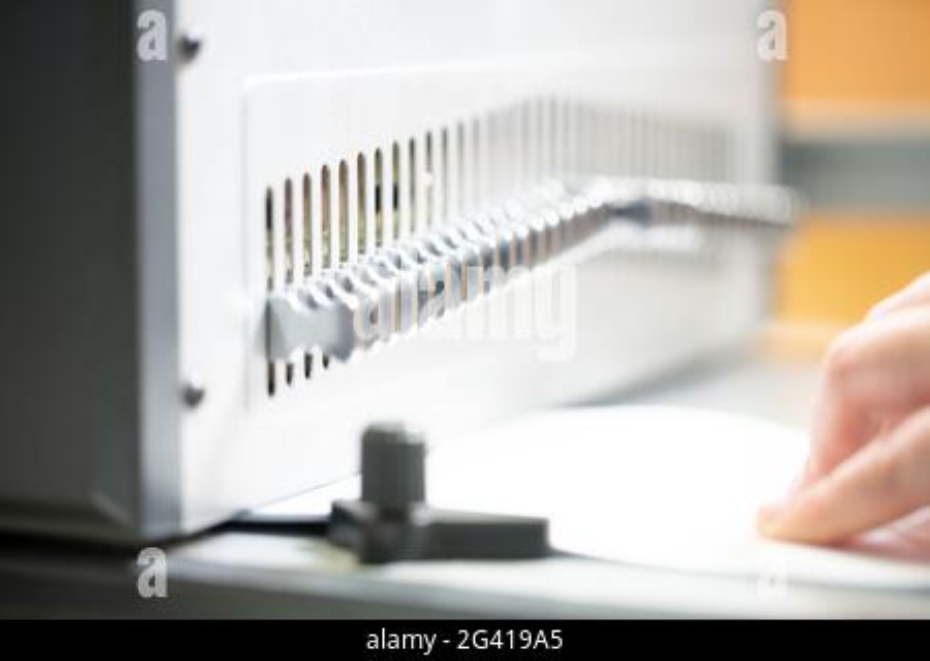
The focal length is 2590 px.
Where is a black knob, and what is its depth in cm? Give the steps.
Location: (393, 465)
Endpoints: (389, 424), (395, 509)
Size in pixels = √((395 − 389)² + (509 − 424)²) = 85 px
Actual size ≈ 2.0 cm
Distance from the camera = focal length × actual size ÷ size in pixels = 2590 × 2.0 ÷ 85 = 60.9 cm
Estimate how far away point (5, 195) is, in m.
0.622
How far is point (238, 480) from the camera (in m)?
0.640
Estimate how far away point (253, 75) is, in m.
0.639
